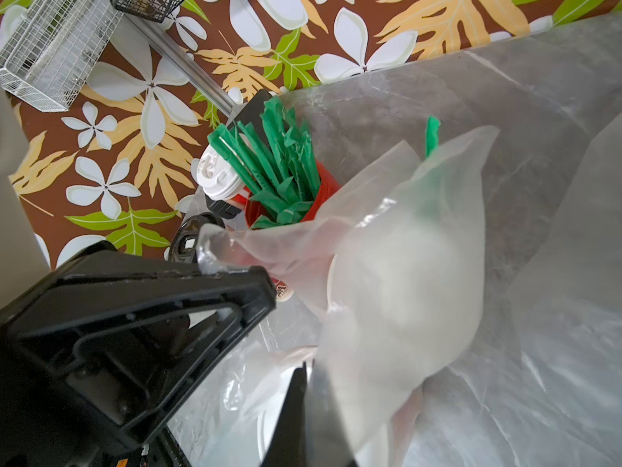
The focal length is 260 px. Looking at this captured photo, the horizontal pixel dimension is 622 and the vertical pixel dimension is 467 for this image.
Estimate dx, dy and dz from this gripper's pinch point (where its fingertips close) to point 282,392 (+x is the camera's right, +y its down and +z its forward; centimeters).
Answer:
(-3.4, 13.7, 23.5)

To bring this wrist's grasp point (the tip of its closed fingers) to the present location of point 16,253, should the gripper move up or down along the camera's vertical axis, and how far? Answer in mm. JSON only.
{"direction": "up", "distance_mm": 43}

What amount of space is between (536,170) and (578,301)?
0.134 m

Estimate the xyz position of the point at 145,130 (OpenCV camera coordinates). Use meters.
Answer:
(-0.435, -0.251, 0.669)

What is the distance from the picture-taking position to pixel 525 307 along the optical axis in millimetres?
263

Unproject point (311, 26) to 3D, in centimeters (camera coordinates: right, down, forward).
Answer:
(0.0, -36.1, 49.0)

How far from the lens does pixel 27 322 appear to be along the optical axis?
0.261ft

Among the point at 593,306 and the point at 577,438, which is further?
the point at 593,306

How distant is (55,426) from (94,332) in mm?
36

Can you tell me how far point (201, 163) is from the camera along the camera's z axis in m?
0.352

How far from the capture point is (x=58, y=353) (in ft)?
0.275

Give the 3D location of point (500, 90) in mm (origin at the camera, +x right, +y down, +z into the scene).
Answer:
(248, -174, 352)

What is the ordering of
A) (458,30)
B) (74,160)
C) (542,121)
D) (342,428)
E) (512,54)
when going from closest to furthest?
(342,428), (542,121), (512,54), (458,30), (74,160)

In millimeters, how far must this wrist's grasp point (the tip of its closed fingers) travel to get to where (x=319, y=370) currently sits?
10

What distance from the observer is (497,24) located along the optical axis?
1.257 ft

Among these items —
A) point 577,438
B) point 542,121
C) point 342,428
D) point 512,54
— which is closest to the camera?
point 342,428

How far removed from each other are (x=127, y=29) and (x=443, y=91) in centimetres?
72.0

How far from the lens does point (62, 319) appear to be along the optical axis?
0.268ft

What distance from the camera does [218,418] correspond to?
0.414 meters

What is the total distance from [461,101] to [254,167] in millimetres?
306

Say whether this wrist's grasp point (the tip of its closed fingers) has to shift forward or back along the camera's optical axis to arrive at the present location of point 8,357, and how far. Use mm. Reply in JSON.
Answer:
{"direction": "back", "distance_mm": 20}

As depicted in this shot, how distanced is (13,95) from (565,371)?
0.911 meters

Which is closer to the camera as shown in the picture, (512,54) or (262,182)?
(262,182)

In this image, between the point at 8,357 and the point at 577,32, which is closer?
the point at 8,357

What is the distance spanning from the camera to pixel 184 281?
0.096 m

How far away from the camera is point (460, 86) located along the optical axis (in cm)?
38.5

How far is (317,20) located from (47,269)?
1.764ft
